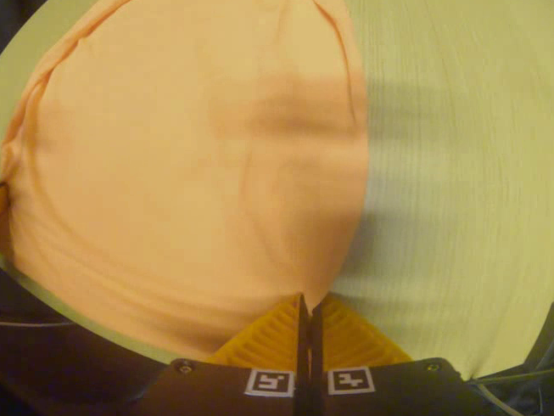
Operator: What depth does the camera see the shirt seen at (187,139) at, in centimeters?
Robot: 16.4
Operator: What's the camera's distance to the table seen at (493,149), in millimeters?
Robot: 135
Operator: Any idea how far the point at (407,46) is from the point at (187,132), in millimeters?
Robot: 174
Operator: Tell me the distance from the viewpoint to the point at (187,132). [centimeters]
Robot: 16.4
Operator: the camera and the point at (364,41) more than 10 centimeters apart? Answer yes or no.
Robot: Yes
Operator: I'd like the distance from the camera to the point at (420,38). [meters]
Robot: 0.150
